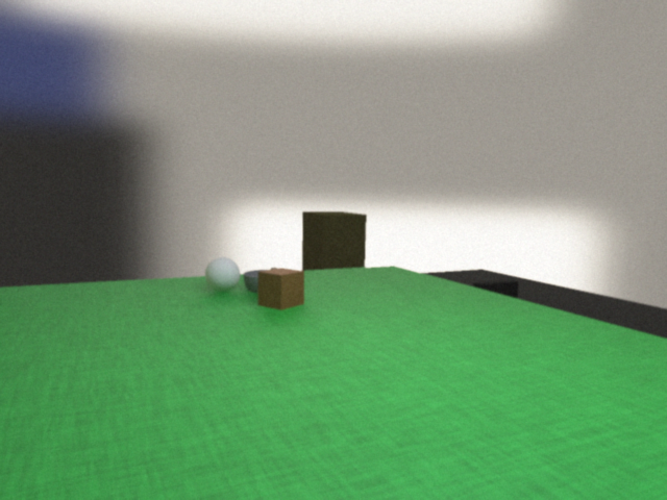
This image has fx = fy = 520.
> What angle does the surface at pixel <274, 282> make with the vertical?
0 deg
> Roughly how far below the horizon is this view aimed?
7 deg
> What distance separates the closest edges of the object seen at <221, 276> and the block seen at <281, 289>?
10.4 cm
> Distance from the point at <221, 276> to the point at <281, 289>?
17.1 cm
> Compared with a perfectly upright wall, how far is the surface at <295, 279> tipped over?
0 deg
